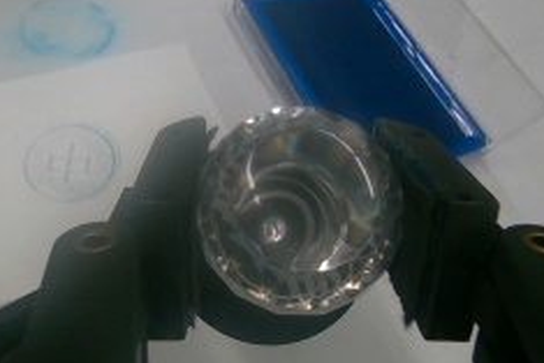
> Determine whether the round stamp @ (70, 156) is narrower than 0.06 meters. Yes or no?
yes
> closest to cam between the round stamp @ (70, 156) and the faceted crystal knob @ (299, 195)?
the faceted crystal knob
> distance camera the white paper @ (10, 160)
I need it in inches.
8.8 inches
